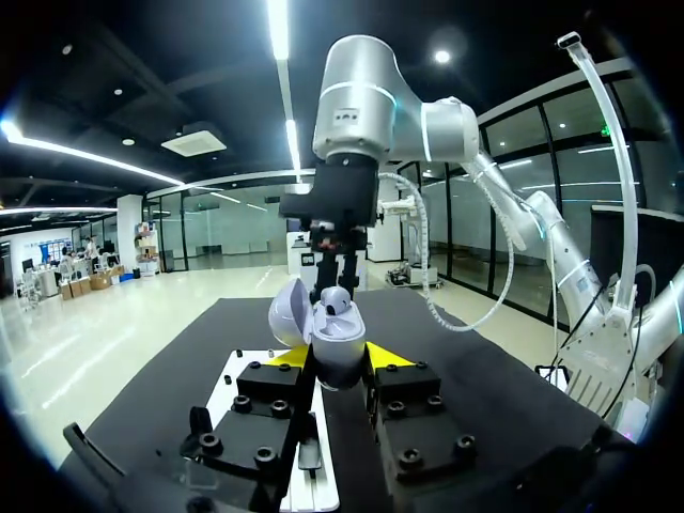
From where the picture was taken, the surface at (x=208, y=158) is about 365.9 cm away.
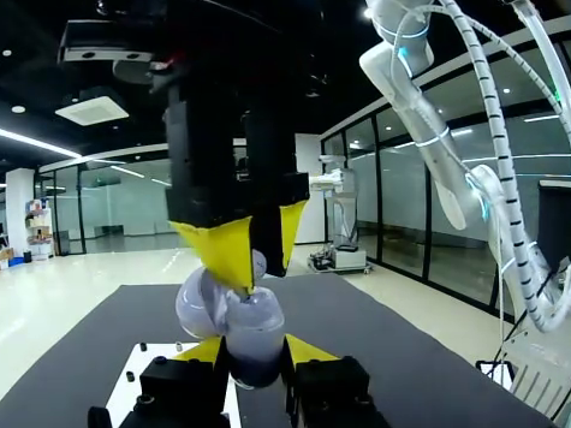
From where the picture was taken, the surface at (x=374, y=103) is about 340.3 cm away.
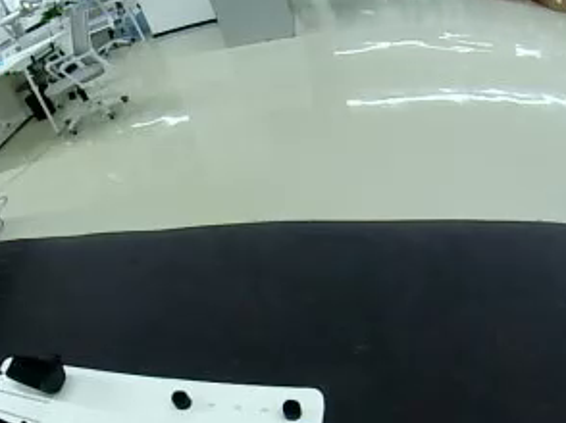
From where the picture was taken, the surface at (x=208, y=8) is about 452.1 cm away.
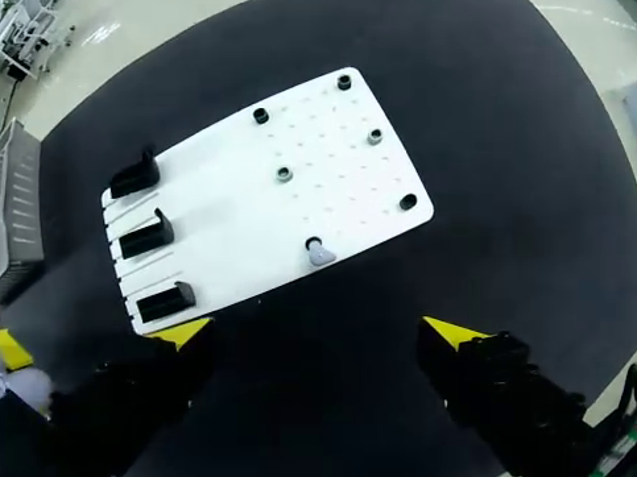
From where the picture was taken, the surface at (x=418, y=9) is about 23.5 cm away.
